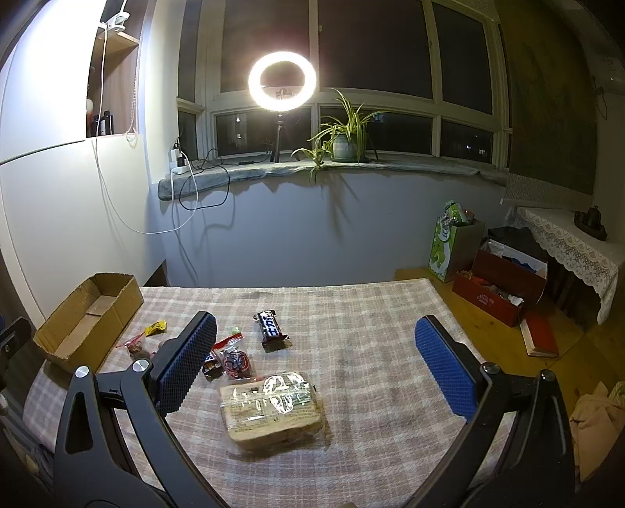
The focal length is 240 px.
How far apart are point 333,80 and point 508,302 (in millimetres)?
1548

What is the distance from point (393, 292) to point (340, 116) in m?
1.34

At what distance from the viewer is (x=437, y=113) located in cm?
140.9

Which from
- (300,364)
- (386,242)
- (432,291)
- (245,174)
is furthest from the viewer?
(386,242)

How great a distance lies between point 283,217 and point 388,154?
1052mm

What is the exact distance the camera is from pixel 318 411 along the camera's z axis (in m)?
0.21

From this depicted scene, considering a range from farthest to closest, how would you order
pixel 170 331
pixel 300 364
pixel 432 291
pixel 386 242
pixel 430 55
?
pixel 430 55 → pixel 386 242 → pixel 432 291 → pixel 170 331 → pixel 300 364

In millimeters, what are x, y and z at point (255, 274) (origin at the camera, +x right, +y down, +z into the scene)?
(-232, 113, 934)

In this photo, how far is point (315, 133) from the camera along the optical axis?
4.735ft

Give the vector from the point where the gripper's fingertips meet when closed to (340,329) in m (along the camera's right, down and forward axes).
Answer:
(0.040, 0.097, 0.240)

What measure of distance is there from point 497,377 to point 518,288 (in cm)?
85.9

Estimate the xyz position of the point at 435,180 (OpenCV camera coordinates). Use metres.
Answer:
(0.474, -0.257, 0.835)

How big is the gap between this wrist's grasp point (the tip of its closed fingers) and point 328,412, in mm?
187

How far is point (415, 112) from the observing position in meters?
1.41

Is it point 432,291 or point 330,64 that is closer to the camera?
point 432,291

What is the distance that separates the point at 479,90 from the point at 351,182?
1702 millimetres

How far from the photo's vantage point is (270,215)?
84.7cm

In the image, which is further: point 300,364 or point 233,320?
point 233,320

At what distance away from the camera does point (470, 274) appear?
2.504 feet

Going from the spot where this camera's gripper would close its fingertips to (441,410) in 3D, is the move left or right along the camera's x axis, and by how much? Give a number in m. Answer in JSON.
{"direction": "right", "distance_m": 0.154}

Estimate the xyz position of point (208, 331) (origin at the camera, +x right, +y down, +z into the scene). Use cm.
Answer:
(-4.8, 3.9, 9.7)

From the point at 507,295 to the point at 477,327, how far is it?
0.19 metres

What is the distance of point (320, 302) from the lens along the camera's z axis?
43.6 centimetres

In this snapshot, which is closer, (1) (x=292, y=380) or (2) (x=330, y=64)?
(1) (x=292, y=380)

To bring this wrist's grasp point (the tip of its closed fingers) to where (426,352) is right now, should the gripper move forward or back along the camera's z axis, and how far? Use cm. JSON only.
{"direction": "back", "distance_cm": 3.6}

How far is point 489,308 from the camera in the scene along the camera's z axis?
65.7 centimetres

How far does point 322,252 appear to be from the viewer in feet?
3.02
